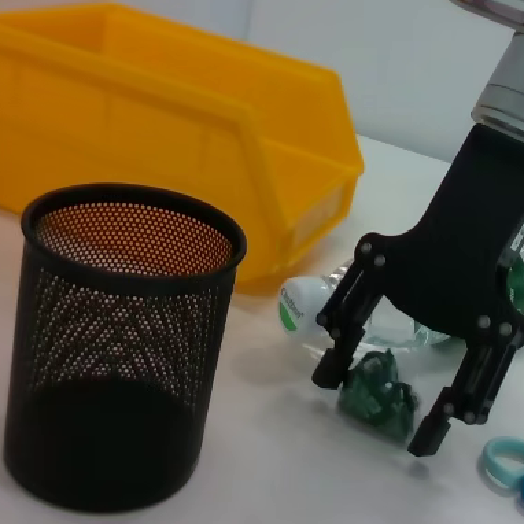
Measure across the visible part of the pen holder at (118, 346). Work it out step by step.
Actual span ≈ 7.5 cm
Opposite edges: (14, 341), (218, 357)
Span in pixels = sqrt((218 - 14)^2 + (357 - 341)^2) = 205 px
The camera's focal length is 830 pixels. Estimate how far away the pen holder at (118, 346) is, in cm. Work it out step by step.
Depth = focal length * actual span / span in pixels = 830 * 7.5 / 205 = 30.4 cm
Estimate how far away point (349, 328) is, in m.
0.399
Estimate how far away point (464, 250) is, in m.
0.364
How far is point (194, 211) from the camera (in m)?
0.357
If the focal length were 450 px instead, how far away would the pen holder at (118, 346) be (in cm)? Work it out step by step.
Depth = focal length * actual span / span in pixels = 450 * 7.5 / 205 = 16.5 cm
